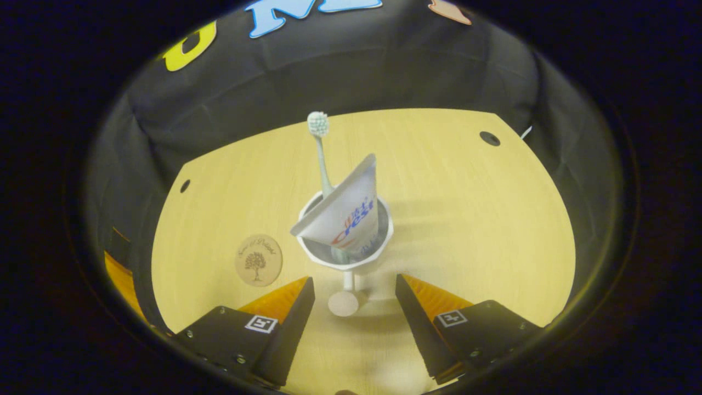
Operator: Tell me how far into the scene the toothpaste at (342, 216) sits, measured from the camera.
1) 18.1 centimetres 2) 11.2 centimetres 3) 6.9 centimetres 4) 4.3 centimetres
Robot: 3) 6.9 centimetres
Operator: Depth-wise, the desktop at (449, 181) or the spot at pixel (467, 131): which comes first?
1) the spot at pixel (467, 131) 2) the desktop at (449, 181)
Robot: 2) the desktop at (449, 181)
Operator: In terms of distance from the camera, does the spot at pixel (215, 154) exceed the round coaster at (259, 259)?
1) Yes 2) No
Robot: 1) Yes
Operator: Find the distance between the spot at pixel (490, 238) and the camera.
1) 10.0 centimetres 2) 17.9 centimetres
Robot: 2) 17.9 centimetres
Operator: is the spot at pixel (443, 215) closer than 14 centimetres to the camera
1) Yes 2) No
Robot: 2) No
